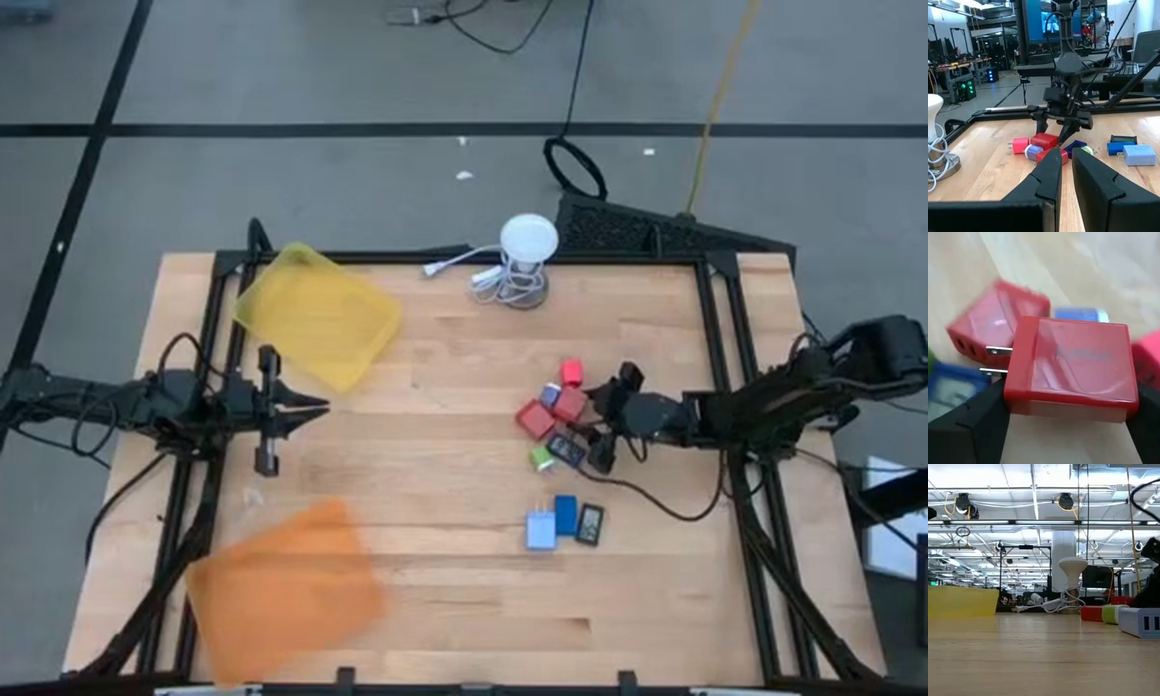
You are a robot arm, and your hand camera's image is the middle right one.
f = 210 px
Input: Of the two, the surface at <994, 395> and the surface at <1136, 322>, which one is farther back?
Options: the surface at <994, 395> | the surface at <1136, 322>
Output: the surface at <1136, 322>
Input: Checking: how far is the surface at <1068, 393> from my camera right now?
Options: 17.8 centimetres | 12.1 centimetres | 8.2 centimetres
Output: 8.2 centimetres
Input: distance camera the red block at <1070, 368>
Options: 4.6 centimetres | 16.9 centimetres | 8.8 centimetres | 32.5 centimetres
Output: 8.8 centimetres
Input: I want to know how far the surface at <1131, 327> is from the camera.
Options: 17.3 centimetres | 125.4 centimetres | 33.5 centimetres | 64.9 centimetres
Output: 17.3 centimetres
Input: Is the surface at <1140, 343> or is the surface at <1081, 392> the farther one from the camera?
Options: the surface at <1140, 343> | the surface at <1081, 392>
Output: the surface at <1140, 343>
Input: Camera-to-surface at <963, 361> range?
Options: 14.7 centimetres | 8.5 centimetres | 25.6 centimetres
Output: 14.7 centimetres
